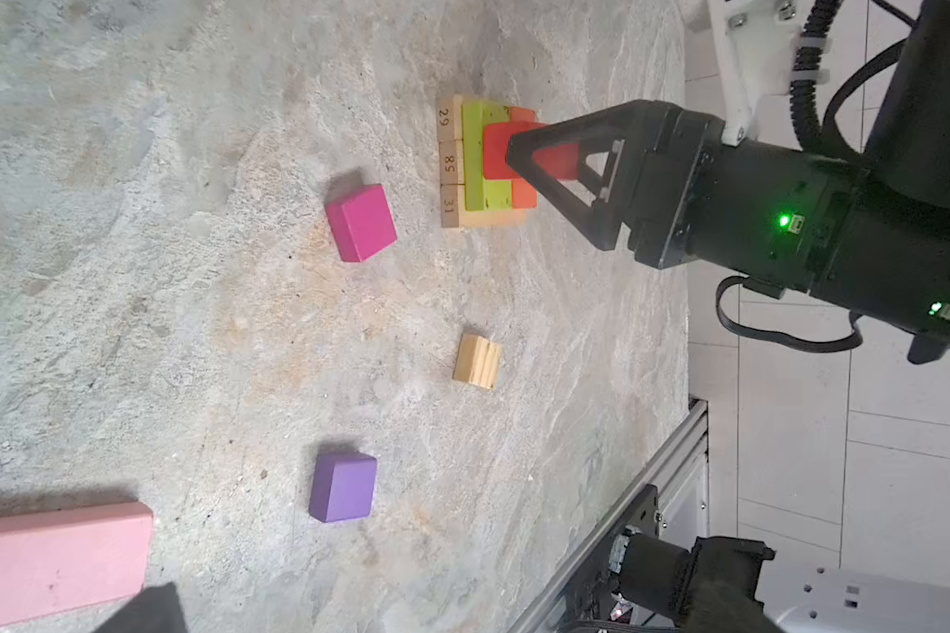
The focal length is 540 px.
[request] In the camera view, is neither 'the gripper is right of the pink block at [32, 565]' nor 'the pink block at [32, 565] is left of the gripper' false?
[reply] Yes
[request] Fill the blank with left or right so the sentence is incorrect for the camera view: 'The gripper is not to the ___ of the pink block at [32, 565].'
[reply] Right
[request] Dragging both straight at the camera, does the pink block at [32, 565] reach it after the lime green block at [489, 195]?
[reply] No
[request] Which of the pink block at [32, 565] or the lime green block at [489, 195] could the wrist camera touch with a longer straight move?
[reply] The lime green block
